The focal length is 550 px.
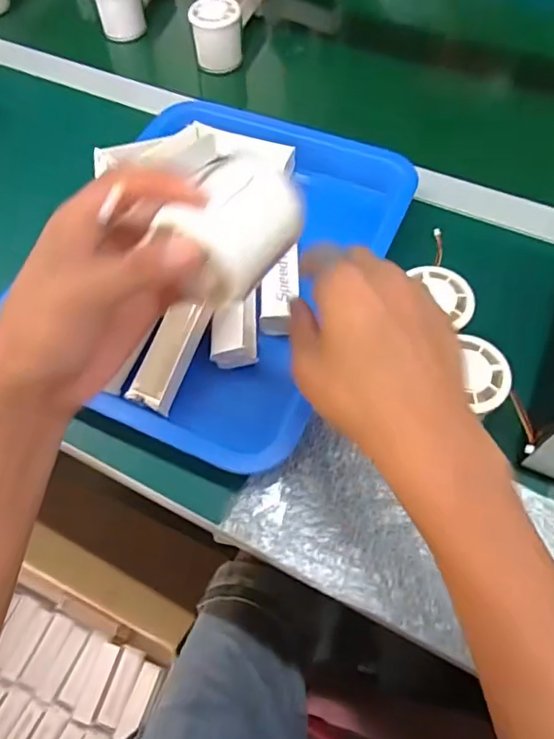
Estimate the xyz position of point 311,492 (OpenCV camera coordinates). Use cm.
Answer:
(2.4, 8.5, 38.1)

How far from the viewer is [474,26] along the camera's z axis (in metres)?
1.014

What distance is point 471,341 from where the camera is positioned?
0.378m

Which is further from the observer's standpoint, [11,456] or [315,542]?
[315,542]

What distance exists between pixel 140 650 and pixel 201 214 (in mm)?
758

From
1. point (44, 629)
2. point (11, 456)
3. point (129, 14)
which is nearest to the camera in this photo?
point (11, 456)

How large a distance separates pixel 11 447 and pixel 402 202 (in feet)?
1.228

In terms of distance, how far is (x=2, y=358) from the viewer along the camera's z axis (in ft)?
0.852

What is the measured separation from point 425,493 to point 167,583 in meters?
0.525

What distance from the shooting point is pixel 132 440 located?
0.381 metres

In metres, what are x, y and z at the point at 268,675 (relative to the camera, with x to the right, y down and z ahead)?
(-0.009, 0.304, 0.546)

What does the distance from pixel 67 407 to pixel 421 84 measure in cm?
108.6

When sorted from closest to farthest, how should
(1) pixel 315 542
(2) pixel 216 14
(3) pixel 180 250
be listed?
1. (3) pixel 180 250
2. (1) pixel 315 542
3. (2) pixel 216 14

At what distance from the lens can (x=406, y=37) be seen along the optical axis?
1.088m

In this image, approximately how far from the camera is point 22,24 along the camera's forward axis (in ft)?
2.577

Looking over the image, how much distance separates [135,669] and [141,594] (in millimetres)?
194

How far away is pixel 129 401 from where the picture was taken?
1.267 ft

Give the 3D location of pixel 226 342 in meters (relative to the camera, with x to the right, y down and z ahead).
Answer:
(-0.038, -0.020, 0.408)

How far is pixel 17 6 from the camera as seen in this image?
2.563 feet

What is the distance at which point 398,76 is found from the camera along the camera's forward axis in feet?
3.673

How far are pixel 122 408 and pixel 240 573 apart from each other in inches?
13.47

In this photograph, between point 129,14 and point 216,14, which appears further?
point 129,14
